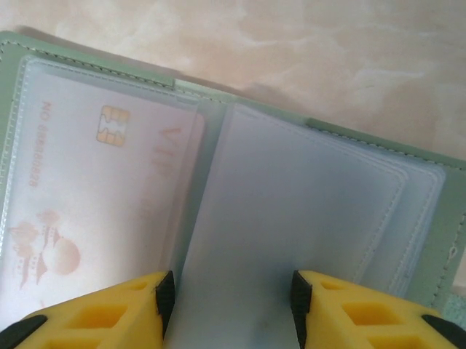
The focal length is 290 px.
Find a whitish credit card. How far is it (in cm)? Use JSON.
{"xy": [103, 163], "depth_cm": 9.0}
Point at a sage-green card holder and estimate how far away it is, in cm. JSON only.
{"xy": [138, 171], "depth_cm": 8.9}
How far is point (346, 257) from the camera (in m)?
0.088
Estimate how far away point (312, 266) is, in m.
0.089
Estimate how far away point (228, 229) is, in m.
0.088
